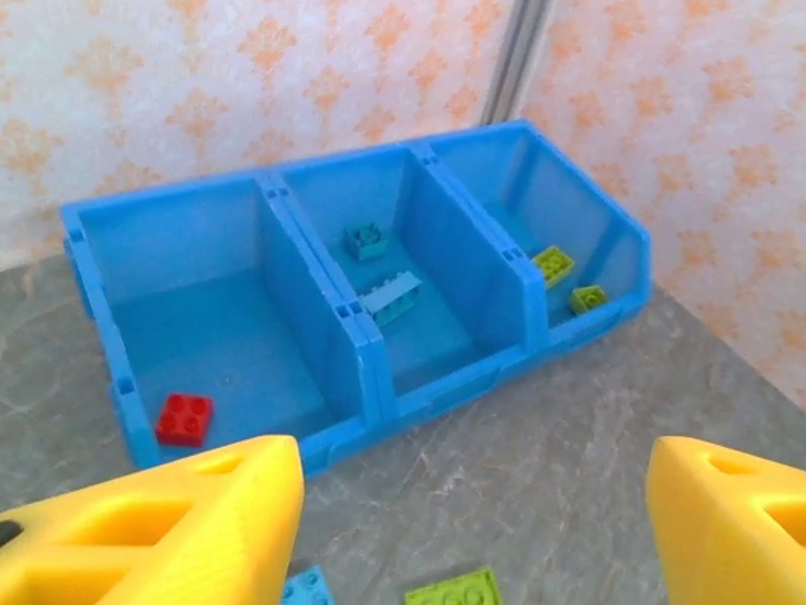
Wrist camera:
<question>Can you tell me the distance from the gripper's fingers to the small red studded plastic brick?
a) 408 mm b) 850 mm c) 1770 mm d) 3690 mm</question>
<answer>a</answer>
